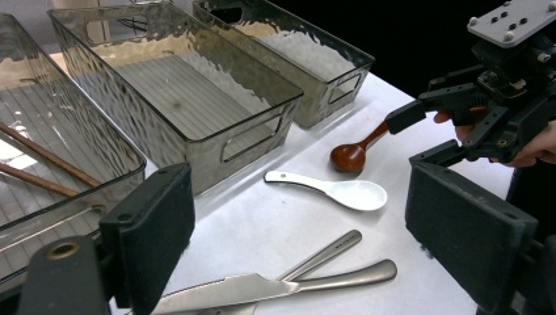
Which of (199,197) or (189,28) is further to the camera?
(189,28)

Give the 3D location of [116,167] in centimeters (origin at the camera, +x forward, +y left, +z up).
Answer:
(24.9, 14.2, -0.8)

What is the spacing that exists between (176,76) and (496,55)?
1.216ft

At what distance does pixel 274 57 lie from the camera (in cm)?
37.0

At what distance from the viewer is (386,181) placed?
1.192ft

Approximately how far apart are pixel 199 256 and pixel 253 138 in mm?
150

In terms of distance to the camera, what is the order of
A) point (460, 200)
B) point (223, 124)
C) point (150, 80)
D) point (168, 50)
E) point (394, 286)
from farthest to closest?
point (168, 50) → point (150, 80) → point (223, 124) → point (394, 286) → point (460, 200)

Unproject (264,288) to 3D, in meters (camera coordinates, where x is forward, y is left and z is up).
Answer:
(0.225, 0.011, -0.103)

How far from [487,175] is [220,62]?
16.75 inches

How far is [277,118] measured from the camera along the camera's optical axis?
1.047 feet

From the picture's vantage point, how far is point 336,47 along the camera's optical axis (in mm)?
474

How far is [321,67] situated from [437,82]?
23.8 centimetres

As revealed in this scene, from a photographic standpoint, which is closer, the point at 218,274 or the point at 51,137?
the point at 218,274

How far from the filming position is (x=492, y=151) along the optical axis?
226 millimetres

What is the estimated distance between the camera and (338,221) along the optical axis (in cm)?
30.0

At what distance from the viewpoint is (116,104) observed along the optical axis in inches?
11.52

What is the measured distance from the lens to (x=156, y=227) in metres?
0.072
